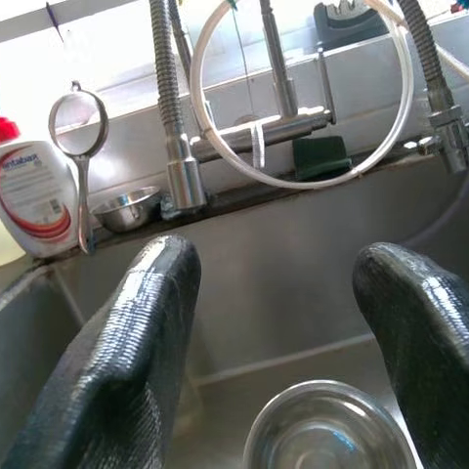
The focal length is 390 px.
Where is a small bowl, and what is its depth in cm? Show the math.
Pixel: (130, 210)
Edges: (99, 221), (159, 201)
Size in pixels = √((159 − 99)² + (221 − 201)²) = 63 px
Actual size ≈ 7.5 cm
Distance = focal length × actual size / size in pixels = 390 × 7.5 / 63 = 46.4 cm
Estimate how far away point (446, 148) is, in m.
0.32
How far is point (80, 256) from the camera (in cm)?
46.2
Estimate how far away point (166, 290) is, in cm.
7.1
